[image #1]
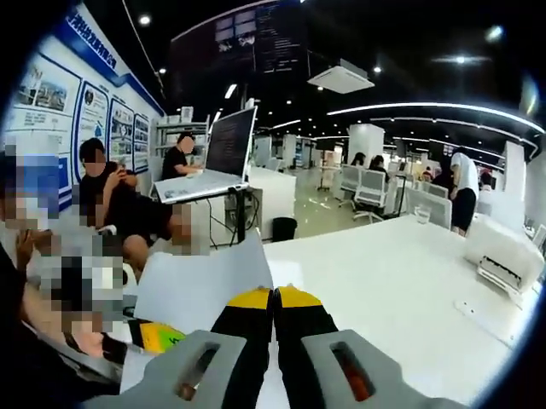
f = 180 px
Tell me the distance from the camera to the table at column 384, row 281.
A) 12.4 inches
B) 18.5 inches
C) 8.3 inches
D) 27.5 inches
A)
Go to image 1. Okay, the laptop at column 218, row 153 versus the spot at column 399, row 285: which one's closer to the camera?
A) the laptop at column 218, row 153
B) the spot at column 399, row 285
B)
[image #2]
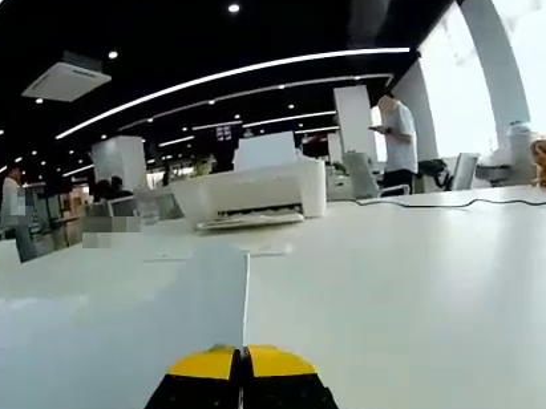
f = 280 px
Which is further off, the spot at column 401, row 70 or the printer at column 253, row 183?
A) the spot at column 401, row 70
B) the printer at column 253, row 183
A)
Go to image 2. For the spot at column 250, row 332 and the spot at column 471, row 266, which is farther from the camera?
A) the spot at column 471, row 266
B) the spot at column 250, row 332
A)
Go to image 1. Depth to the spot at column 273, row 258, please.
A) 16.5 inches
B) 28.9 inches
A)
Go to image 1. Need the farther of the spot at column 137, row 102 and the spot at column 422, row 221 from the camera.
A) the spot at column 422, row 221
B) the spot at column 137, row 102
B)
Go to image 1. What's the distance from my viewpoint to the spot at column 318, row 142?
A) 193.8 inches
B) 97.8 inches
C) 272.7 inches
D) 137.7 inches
A)
